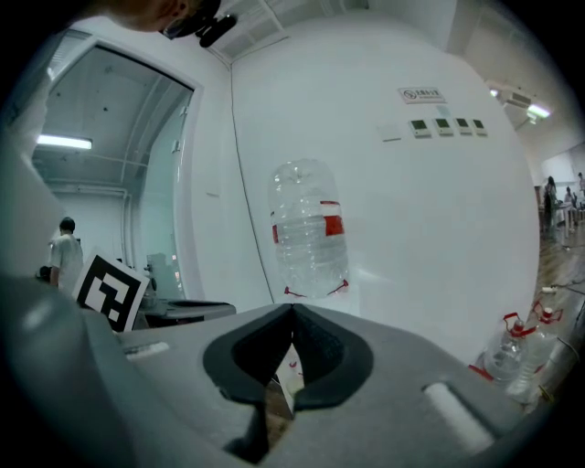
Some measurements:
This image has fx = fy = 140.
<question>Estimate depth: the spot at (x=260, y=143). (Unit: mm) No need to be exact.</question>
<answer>729 mm</answer>
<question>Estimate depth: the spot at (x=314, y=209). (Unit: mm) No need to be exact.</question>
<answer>385 mm</answer>
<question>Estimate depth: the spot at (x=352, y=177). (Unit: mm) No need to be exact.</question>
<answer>549 mm</answer>
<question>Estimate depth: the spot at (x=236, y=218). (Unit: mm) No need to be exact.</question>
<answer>808 mm</answer>
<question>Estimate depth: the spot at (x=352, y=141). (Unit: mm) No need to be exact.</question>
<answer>535 mm</answer>
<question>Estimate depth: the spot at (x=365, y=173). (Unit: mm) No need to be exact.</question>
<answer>526 mm</answer>
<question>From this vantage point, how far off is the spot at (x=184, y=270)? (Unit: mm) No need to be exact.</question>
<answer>616 mm</answer>
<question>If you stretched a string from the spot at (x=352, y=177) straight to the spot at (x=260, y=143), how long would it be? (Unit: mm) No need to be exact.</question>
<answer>571 mm</answer>
